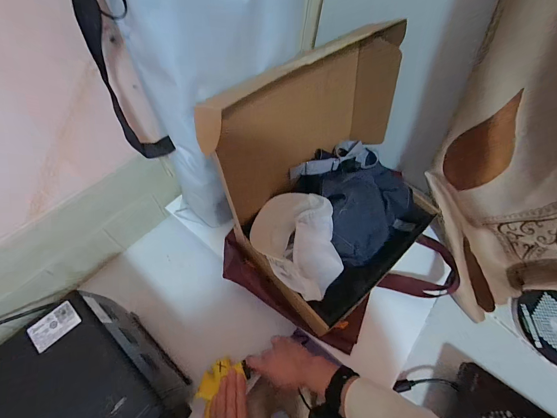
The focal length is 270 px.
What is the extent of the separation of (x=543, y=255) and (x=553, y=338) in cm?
18.8

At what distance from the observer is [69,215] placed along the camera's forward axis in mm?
466

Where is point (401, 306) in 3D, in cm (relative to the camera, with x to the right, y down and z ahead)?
(24.8, 19.7, 55.0)

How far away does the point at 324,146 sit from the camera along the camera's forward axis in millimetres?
591

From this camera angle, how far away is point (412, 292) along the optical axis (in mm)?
557

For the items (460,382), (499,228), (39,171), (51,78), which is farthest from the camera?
(499,228)

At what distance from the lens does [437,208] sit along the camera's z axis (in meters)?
0.60

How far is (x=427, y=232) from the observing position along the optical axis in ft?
2.09

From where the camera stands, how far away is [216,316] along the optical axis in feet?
2.04

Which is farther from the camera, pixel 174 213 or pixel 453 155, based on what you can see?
pixel 174 213

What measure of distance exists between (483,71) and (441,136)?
132 mm

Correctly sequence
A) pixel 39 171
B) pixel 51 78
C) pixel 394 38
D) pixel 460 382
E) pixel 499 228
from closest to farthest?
pixel 51 78 → pixel 39 171 → pixel 394 38 → pixel 460 382 → pixel 499 228

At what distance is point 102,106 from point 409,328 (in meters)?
0.67

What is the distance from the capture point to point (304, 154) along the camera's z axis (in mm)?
555

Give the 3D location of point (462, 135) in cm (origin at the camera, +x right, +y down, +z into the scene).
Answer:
(33.0, -13.1, 49.0)

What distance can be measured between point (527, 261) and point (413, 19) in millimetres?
585

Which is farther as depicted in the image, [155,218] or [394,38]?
[155,218]

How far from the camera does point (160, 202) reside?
25.11 inches

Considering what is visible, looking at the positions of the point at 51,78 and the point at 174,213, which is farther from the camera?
the point at 174,213

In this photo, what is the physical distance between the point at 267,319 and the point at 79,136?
505 millimetres

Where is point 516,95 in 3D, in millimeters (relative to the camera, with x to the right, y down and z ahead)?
(348, -166, 399)

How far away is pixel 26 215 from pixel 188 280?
320 mm

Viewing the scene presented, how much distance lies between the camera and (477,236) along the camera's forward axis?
65.9 centimetres
